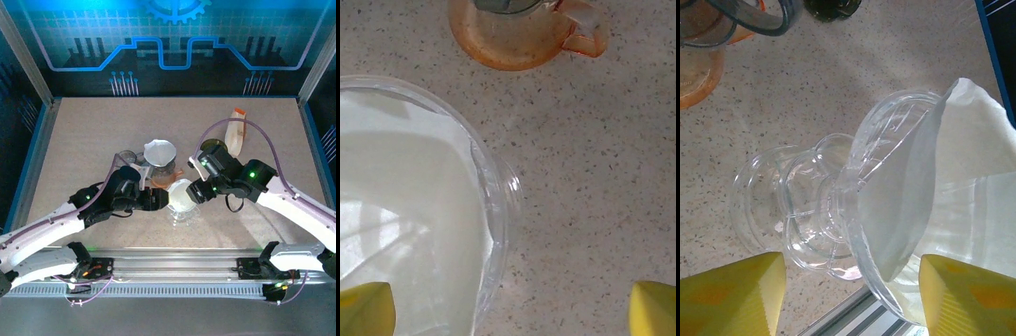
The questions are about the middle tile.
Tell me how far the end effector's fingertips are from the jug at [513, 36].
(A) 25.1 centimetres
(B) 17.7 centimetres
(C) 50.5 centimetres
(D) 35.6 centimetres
(A) 25.1 centimetres
